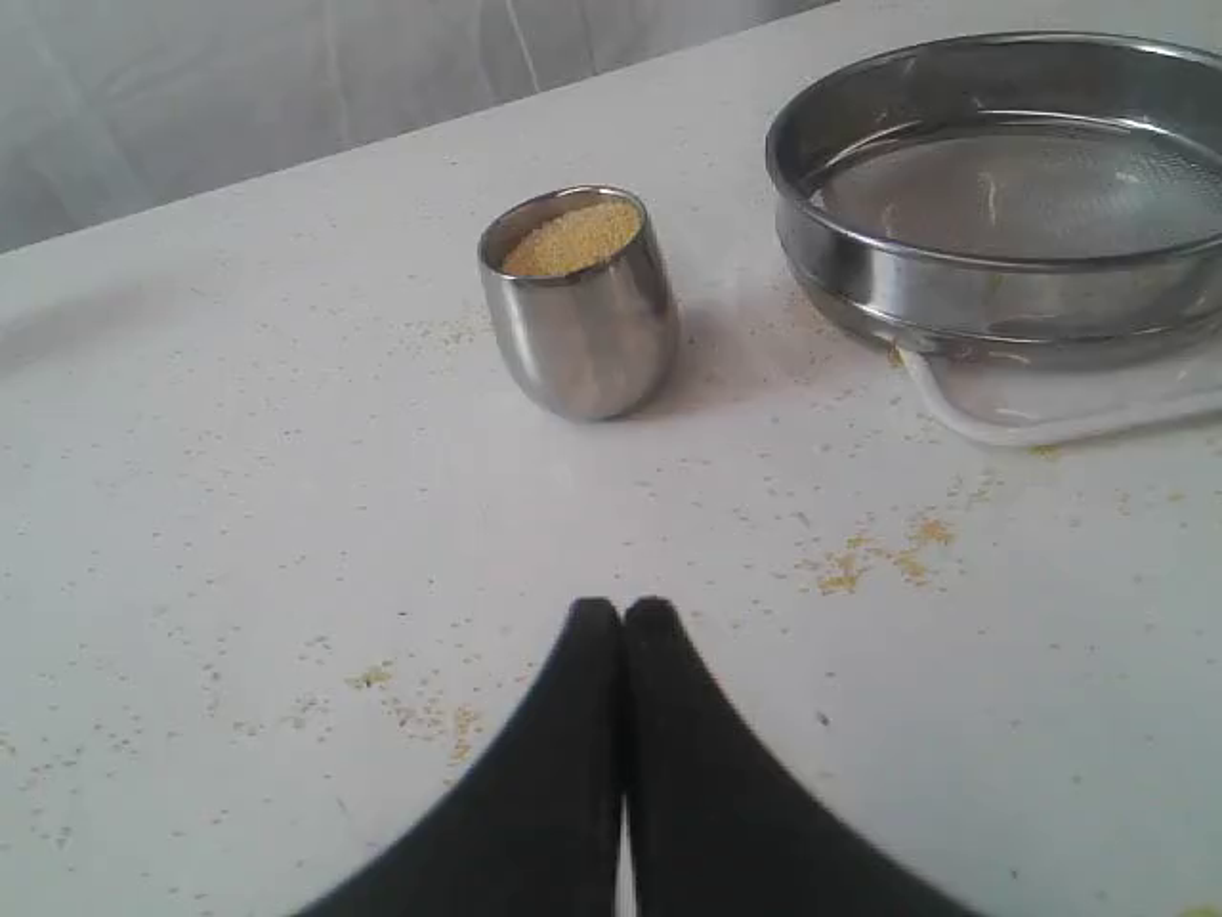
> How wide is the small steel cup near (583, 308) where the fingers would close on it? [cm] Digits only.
6.7
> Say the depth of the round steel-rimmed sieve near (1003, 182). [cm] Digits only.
45.1
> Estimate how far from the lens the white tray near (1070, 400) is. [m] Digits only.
0.339
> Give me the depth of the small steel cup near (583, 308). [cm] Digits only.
33.4
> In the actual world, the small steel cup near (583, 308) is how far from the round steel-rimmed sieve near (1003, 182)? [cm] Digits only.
24.0
